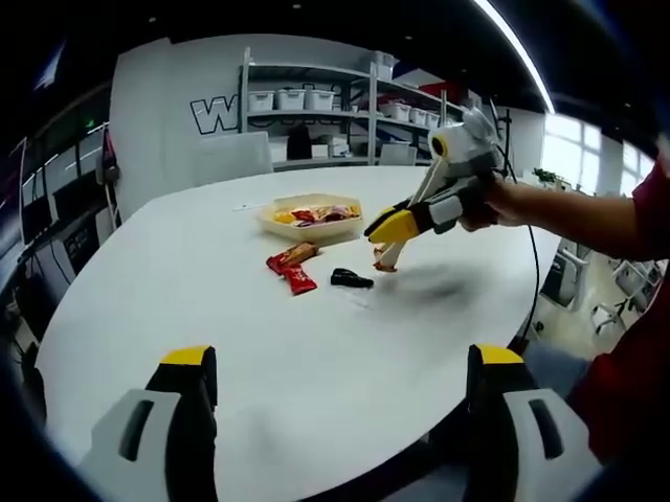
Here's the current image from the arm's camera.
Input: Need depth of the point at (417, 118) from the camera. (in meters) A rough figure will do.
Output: Looks like 2.59 m.
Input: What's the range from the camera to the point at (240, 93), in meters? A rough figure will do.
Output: I'd say 1.89 m.
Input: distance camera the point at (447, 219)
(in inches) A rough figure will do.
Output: Its depth is about 8 in.
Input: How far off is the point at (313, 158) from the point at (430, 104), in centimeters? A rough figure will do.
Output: About 243 cm.
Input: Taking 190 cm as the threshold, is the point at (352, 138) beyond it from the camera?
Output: yep
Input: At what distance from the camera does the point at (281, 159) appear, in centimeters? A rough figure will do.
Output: Roughly 223 cm.
